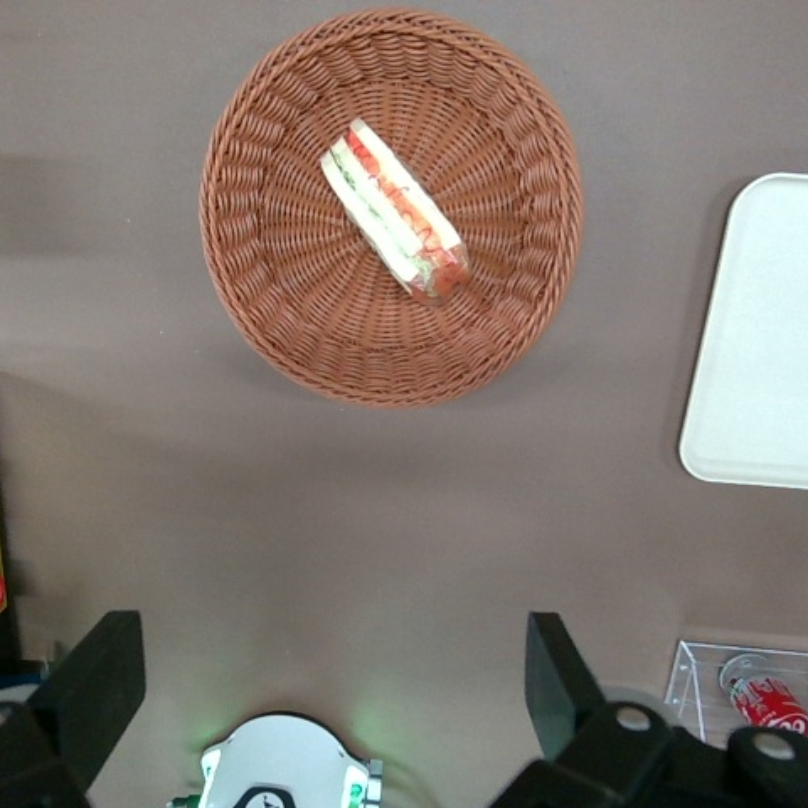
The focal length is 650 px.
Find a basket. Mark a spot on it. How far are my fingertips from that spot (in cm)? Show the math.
Where the fingertips would meet: pixel (339, 621), depth ≈ 16.3 cm
Basket: pixel (448, 100), depth ≈ 51.0 cm
Forward = object depth - fingertip depth = 51.0 - 16.3 = 34.7 cm
Right of the fingertips ≈ 5.9 cm
Down from the fingertips ≈ -29.8 cm
Straight-line distance = sqrt(forward^2 + right^2 + down^2) = sqrt(34.7^2 + 5.9^2 + (-29.8)^2) = 46.1 cm
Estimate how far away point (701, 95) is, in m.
0.505
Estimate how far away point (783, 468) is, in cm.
59.2
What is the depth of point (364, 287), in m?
0.559
